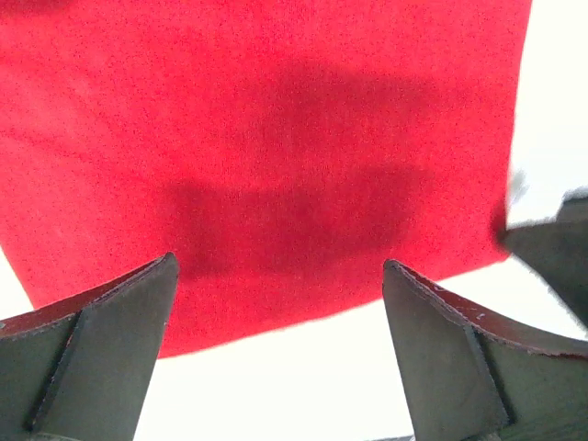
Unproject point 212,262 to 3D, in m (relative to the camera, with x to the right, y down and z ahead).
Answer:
(-0.040, 0.020, 0.180)

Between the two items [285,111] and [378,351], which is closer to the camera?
[285,111]

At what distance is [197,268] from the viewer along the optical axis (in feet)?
0.590

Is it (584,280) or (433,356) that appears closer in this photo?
(433,356)

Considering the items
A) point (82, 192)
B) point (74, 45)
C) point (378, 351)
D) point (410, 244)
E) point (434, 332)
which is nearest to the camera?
point (434, 332)

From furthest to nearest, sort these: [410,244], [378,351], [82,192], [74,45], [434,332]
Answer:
[378,351]
[410,244]
[82,192]
[74,45]
[434,332]

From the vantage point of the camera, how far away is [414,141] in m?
0.177

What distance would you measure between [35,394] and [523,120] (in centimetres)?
23.5

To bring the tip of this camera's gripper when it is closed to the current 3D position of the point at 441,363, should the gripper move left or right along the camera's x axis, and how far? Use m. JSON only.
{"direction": "right", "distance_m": 0.043}

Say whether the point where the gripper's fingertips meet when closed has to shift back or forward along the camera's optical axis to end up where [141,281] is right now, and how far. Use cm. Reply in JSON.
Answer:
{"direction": "back", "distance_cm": 3.4}

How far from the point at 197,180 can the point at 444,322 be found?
0.118 m

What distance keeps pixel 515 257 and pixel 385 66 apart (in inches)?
4.50

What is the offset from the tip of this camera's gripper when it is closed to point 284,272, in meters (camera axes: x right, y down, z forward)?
(0.002, 0.008, 0.040)

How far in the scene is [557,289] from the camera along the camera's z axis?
0.162 metres

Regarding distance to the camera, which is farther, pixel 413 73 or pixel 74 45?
pixel 413 73

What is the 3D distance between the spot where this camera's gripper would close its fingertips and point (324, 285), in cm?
5.6

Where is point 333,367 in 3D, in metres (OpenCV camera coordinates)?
(0.028, 0.097, 0.241)

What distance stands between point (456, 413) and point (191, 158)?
0.133m

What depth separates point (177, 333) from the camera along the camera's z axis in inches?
7.60

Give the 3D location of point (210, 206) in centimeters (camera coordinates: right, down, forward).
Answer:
(-3.8, -0.8, 16.8)

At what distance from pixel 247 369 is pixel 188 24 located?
7.52 inches

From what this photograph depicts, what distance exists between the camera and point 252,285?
190mm

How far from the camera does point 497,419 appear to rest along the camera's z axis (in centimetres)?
6.6

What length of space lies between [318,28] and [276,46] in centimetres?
1.9

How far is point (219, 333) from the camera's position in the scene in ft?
0.657

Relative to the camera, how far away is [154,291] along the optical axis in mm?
126

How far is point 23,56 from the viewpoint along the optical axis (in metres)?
0.131
